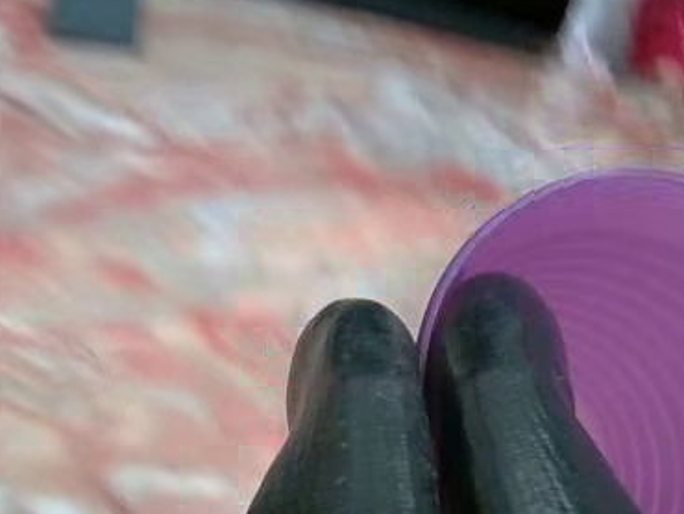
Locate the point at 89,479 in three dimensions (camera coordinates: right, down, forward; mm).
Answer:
(-87, 77, 254)

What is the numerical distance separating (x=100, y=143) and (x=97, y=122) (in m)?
0.026

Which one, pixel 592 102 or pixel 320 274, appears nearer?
pixel 320 274

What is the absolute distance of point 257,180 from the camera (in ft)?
1.509

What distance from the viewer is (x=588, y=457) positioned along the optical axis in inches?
2.57

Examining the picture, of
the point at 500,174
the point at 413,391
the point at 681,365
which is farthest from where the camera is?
the point at 500,174

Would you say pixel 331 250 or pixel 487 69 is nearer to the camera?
pixel 331 250

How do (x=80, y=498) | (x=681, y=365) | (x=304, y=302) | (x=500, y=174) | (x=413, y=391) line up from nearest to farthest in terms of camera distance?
(x=413, y=391)
(x=681, y=365)
(x=80, y=498)
(x=304, y=302)
(x=500, y=174)

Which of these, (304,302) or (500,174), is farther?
(500,174)

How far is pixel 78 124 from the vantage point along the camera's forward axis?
463 mm

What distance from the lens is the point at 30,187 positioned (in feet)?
1.295

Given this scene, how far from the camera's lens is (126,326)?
323 mm

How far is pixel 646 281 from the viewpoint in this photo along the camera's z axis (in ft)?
0.420

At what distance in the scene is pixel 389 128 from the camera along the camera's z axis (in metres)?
0.580

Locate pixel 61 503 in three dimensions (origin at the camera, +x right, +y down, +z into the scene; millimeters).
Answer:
(-93, 82, 244)

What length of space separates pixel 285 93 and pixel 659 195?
0.497m

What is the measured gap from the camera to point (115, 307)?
13.07 inches

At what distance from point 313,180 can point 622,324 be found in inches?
14.00

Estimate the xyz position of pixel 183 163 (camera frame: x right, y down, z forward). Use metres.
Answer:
(-0.095, -0.056, 0.455)

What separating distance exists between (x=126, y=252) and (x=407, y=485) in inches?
12.85

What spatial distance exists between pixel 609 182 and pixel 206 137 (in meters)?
0.406

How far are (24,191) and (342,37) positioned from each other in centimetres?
43.8

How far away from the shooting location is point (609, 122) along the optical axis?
742 mm
